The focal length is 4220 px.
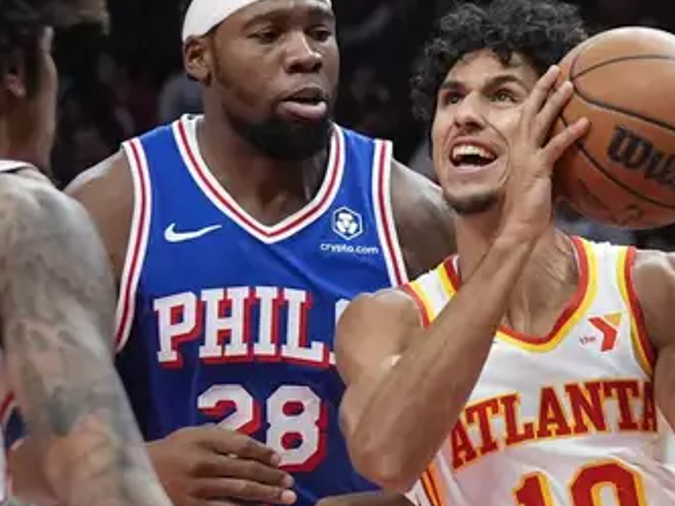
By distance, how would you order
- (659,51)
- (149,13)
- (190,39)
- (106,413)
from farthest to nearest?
(149,13) → (190,39) → (659,51) → (106,413)

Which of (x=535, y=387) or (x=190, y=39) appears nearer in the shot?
(x=535, y=387)

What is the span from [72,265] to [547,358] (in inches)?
93.7

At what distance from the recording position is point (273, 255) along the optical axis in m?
8.84

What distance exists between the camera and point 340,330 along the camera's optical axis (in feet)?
26.6

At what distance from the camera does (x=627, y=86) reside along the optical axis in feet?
24.4

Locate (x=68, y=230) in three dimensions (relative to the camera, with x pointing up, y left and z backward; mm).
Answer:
(30, 359, -5632)

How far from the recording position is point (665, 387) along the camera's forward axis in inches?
307

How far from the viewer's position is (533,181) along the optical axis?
293 inches

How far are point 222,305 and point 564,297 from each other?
90cm

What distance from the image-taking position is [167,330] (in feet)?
28.4

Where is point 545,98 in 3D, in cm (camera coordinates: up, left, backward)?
(28, -37, -756)

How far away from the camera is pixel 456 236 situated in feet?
29.0

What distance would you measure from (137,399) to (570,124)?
63.6 inches

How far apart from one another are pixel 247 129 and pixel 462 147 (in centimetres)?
93

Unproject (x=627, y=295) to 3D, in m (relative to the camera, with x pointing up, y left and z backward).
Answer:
(-0.08, -0.55, -8.01)

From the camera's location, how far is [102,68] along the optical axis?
26744 mm

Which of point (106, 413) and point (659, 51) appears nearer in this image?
point (106, 413)

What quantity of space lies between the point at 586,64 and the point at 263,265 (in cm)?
144

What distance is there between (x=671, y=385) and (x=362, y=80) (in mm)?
18430

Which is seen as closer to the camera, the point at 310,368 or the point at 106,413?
the point at 106,413

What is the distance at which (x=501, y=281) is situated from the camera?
291 inches

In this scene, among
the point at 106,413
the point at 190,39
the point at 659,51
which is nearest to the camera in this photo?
the point at 106,413
